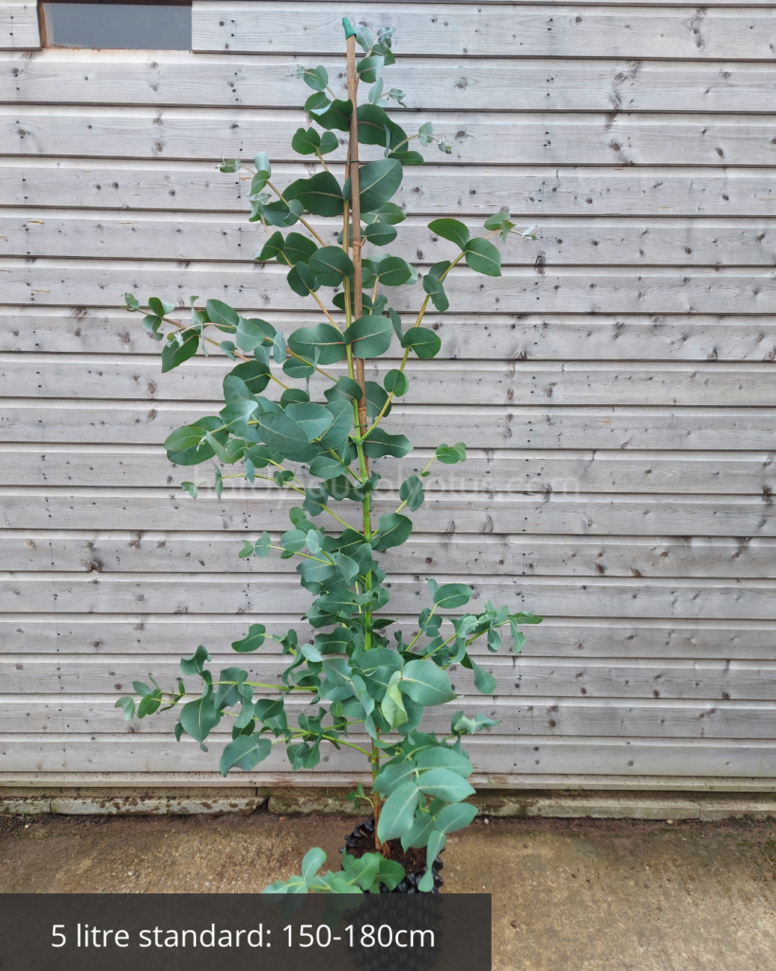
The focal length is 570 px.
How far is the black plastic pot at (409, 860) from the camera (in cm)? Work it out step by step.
Opposite edges: (345, 837), (437, 891)
Real size: about 26.0 cm
Apparent size = sqrt((437 - 345)^2 + (891 - 837)^2) = 107 px
Depth = focal length * real size / apparent size = 570 * 26.0 / 107 = 138.5 cm
